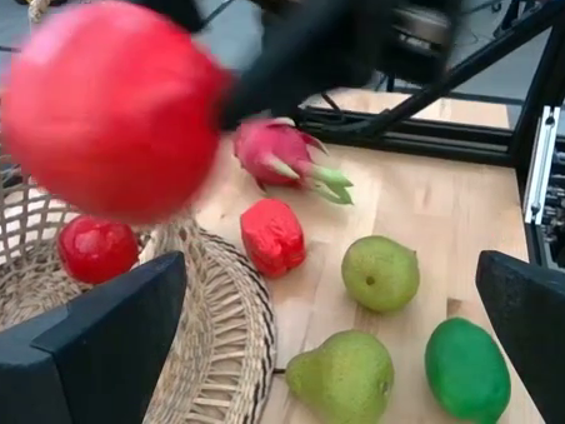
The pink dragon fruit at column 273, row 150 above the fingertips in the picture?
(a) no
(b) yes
b
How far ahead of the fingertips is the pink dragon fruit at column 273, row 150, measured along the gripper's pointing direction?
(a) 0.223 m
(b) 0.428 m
b
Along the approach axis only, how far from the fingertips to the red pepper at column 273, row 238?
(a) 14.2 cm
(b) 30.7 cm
b
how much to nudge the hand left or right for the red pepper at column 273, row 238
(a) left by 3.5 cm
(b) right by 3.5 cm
a
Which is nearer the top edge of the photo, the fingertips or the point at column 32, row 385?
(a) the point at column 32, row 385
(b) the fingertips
b
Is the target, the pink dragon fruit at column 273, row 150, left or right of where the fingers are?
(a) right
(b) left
b
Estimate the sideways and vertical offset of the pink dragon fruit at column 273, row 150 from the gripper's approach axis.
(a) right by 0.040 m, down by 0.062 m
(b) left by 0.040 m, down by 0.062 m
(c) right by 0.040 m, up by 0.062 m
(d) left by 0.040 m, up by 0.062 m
b
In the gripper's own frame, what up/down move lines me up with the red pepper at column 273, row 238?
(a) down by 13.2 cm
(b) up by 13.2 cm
a
